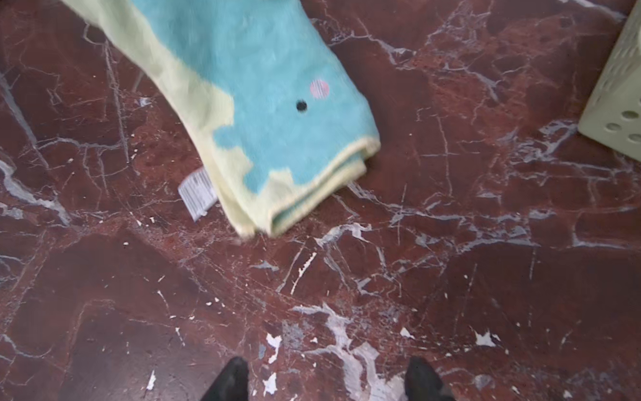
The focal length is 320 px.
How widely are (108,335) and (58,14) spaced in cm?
32.8

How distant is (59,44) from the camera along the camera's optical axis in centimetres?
33.6

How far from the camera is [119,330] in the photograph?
242 millimetres

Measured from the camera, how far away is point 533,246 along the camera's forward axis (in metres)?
0.228

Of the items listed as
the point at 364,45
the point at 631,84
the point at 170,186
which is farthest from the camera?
the point at 364,45

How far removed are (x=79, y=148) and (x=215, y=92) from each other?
6.58 inches

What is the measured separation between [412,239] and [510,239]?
2.67 inches

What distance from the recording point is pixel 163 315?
24.2 centimetres

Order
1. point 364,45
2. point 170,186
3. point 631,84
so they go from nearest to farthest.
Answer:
point 631,84
point 170,186
point 364,45

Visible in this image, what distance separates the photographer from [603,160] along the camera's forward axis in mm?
239

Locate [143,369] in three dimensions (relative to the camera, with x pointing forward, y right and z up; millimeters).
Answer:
(232, -122, -109)

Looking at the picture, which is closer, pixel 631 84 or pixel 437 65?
pixel 631 84

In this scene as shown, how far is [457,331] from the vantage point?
0.218m

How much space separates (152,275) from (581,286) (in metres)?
0.302

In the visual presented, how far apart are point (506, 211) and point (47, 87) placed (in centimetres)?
42.6

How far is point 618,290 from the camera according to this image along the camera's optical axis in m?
0.214

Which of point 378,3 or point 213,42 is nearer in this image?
point 213,42

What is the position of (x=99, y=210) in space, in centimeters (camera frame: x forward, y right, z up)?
(27.3, -18.3, -0.8)

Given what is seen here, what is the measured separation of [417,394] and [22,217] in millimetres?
339

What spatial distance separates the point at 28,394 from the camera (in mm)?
236

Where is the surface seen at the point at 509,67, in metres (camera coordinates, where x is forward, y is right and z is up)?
(0.269, 0.160, 0.105)

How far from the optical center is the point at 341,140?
0.715 ft

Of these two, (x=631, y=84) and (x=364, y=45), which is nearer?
(x=631, y=84)
